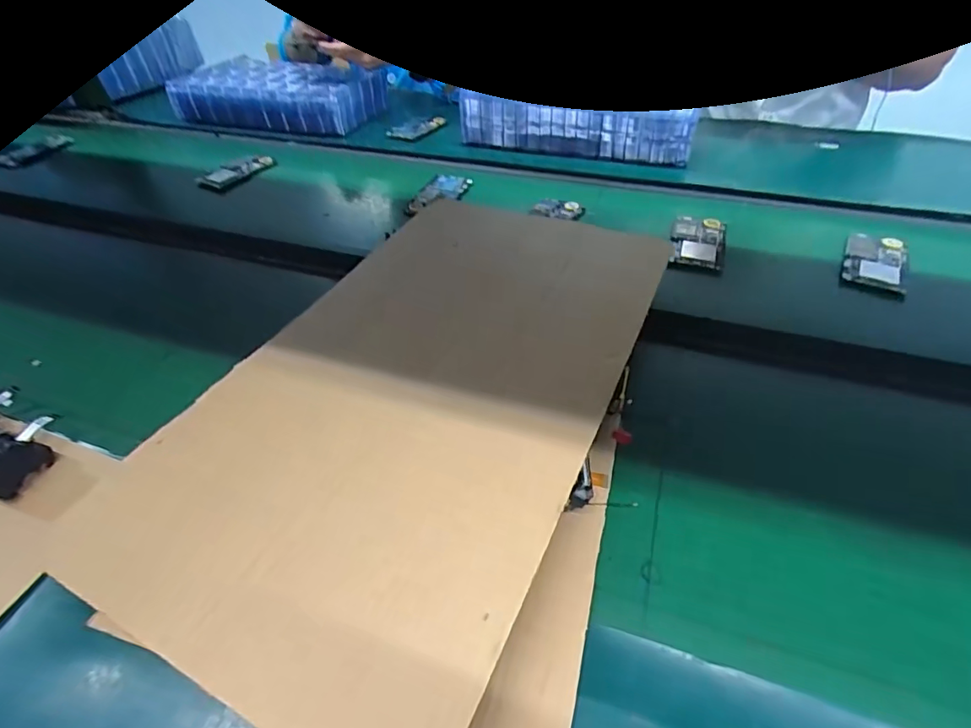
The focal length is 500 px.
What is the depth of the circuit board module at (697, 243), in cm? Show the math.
Endpoints: (670, 239), (725, 239)
Actual size ≈ 7.0 cm
Size in pixels = 725 - 670 = 55 px
Depth = focal length * actual size / size in pixels = 500 * 7.0 / 55 = 63.6 cm
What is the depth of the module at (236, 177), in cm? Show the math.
Endpoints: (202, 189), (268, 156)
Actual size ≈ 11.4 cm
Size in pixels = sqrt((268 - 202)^2 + (189 - 156)^2) = 74 px
Depth = focal length * actual size / size in pixels = 500 * 11.4 / 74 = 77.0 cm
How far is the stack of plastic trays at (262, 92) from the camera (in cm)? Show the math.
Endpoints: (164, 86), (386, 106)
Actual size ≈ 42.0 cm
Size in pixels = sqrt((386 - 164)^2 + (106 - 86)^2) = 223 px
Depth = focal length * actual size / size in pixels = 500 * 42.0 / 223 = 94.2 cm
